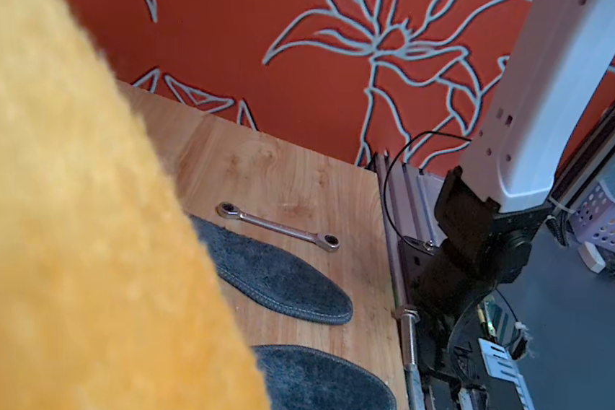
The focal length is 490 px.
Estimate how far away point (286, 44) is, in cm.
68.4
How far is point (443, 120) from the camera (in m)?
0.711
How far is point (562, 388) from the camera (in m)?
0.493
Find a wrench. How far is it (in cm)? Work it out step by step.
Pixel: (326, 240)
Endpoints: (217, 206), (339, 246)
Apparent span = √((339 − 217)² + (246 − 206)²) = 128 px
Actual span ≈ 14.4 cm
Depth = focal length × actual span / apparent span = 490 × 14.4 / 128 = 55.1 cm
